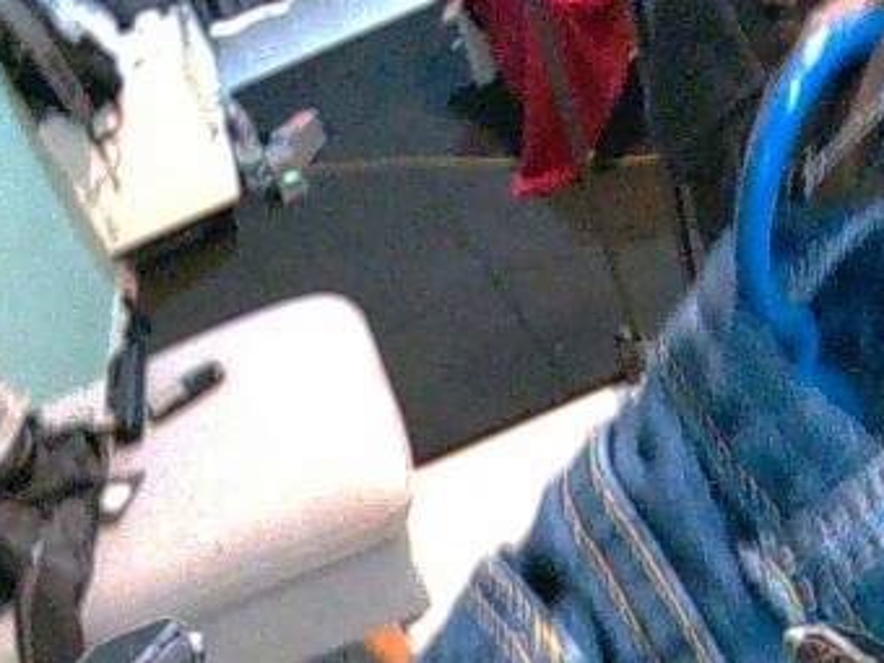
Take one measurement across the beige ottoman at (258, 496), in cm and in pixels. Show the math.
Real size ~ 36.5 cm
Opposite edges: (96, 560), (404, 439)
Size in pixels = sqrt((404 - 96)**2 + (560 - 439)**2) = 331 px
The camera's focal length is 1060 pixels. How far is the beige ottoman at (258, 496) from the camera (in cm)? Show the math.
Depth = focal length * real size / size in pixels = 1060 * 36.5 / 331 = 116.9 cm
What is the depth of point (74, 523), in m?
1.167
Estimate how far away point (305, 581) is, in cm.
116.3
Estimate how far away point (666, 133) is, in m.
1.025
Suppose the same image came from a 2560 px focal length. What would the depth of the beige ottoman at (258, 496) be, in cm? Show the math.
Depth = focal length * real size / size in pixels = 2560 * 36.5 / 331 = 282.3 cm
